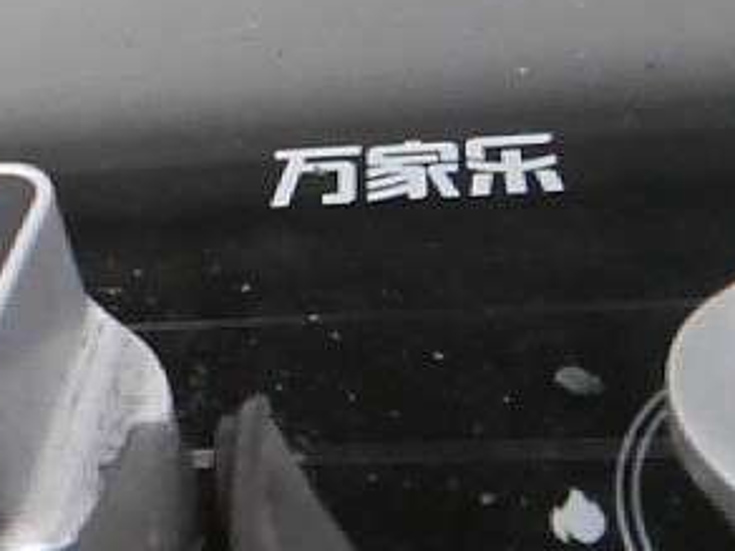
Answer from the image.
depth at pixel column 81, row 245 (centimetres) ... 21.6
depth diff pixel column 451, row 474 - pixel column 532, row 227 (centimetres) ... -3.7
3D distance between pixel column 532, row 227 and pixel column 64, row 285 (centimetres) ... 8.6
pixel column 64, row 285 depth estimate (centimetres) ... 15.5
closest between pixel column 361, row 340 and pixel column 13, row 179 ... pixel column 13, row 179
